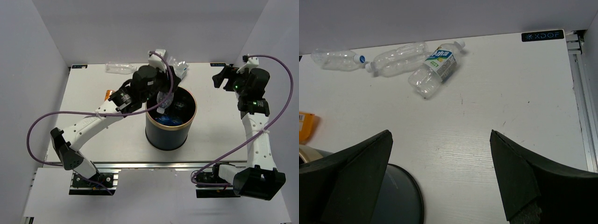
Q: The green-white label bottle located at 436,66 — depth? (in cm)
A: ~49.0 cm
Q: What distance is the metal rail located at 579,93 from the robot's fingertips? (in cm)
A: ~44.6 cm
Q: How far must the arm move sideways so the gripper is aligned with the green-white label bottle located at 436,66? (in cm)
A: left 2.8 cm
